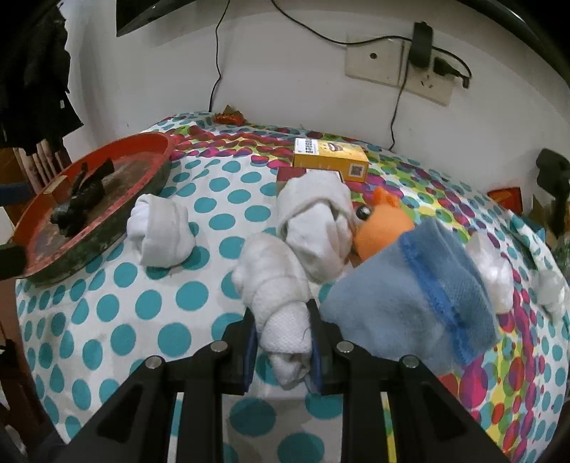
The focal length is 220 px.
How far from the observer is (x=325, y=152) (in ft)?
0.744

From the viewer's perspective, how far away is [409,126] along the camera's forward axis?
0.884ft

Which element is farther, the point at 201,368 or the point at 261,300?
the point at 261,300

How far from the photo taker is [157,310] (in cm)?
13.3

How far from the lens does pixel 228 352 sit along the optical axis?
0.243 ft

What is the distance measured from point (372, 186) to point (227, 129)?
0.294 m

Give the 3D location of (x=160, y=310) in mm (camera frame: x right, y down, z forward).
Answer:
(-85, 45, 133)

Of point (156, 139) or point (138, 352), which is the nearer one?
point (138, 352)

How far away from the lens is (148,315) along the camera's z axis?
129 millimetres

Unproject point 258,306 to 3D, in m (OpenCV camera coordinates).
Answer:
(-0.010, 0.026, 0.093)

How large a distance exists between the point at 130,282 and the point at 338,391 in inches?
6.56

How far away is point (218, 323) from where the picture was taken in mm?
130

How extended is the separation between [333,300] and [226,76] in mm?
463

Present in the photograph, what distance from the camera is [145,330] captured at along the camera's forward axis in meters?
0.122

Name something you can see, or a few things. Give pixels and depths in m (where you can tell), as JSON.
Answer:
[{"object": "socket", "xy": [395, 63]}, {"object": "white wall", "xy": [285, 78], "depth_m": 0.304}, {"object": "polka-dot cloth", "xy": [185, 296], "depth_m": 0.142}, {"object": "rolled white sock", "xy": [274, 292], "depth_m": 0.094}]

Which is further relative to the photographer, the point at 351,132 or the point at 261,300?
the point at 351,132

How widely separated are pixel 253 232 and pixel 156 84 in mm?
581

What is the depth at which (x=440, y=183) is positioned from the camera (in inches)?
10.15
